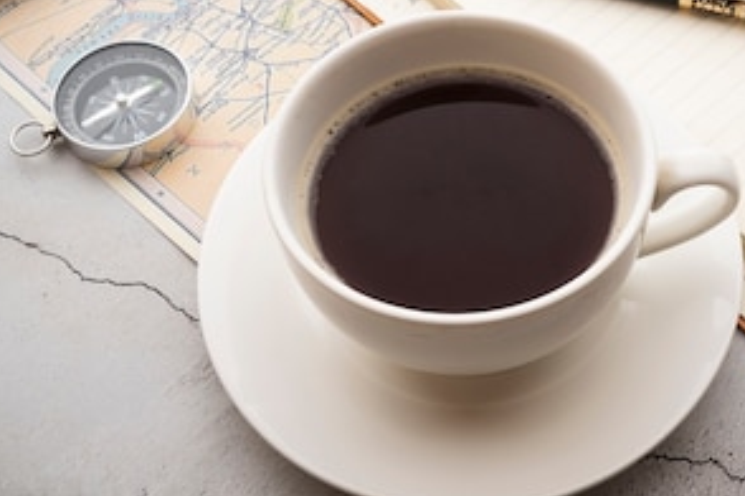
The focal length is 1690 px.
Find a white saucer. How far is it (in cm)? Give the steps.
Position in the image: (462, 413)
Endpoints: (214, 363), (705, 388)
Size in the image = √((705 - 214)² + (388 - 363)²) = 492 px
Real size ≈ 12.9 cm
Depth = focal length × real size / size in the image = 1690 × 12.9 / 492 = 44.3 cm
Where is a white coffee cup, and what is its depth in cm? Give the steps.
Position in the image: (551, 69)
Endpoints: (262, 170), (733, 206)
Size in the image = √((733 - 262)² + (206 - 170)²) = 472 px
Real size ≈ 12.0 cm
Depth = focal length × real size / size in the image = 1690 × 12.0 / 472 = 43.0 cm
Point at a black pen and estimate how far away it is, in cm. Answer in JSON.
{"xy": [736, 3], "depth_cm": 53.1}
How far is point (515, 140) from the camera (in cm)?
45.1
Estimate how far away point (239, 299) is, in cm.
45.6
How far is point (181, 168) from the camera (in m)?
0.509
